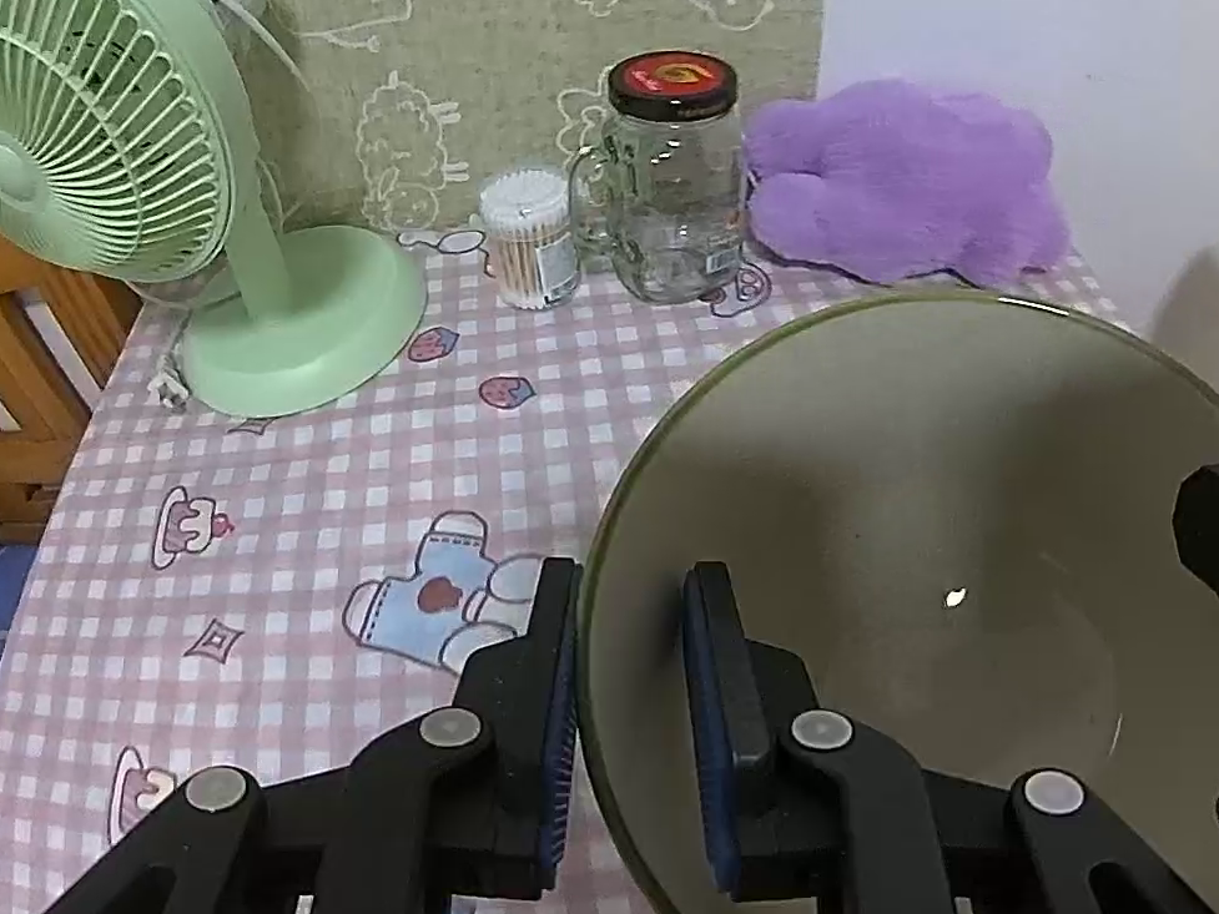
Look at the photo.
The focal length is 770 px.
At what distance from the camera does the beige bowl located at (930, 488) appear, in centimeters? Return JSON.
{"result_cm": 14.1}
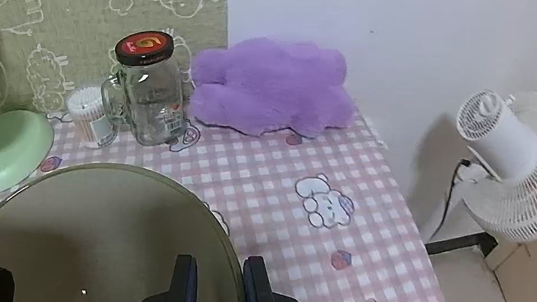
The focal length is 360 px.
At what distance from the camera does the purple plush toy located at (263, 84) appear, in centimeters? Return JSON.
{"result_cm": 44.7}
